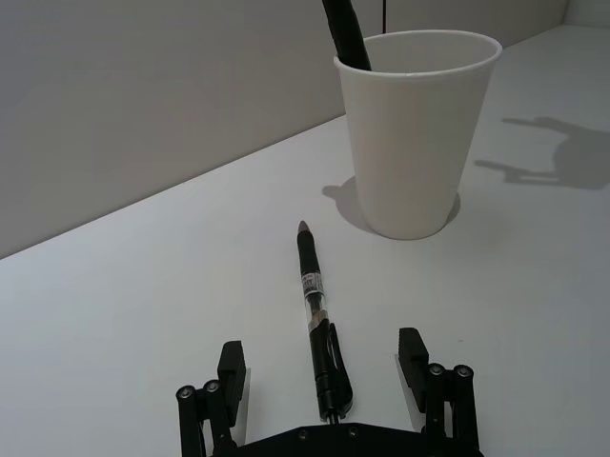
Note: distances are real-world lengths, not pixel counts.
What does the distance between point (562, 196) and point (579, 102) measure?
18.7 centimetres

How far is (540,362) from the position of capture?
0.584 ft

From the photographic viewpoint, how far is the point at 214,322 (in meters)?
0.216

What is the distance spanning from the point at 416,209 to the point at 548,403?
0.119m

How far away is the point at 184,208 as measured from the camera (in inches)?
11.96

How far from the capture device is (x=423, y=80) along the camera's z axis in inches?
6.81

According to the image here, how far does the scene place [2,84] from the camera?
0.764 ft

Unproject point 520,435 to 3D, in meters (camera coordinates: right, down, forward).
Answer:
(0.089, 0.089, 0.155)

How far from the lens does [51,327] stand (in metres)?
0.221

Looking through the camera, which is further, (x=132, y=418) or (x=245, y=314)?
(x=245, y=314)

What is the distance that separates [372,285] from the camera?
22.6cm

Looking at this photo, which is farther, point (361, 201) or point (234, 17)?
point (234, 17)

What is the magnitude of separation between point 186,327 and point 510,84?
0.452 metres

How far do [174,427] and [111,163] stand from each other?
0.209 meters

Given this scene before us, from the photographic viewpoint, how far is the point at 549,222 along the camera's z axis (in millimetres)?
253

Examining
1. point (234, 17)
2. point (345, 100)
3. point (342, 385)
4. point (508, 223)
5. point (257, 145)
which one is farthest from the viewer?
point (257, 145)

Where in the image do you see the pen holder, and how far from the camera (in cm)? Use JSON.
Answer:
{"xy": [410, 142], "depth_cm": 19.9}

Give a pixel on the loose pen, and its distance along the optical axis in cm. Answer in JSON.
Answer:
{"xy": [315, 304], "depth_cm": 20.8}

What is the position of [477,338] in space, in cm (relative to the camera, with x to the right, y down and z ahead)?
(8.8, 5.9, 19.1)
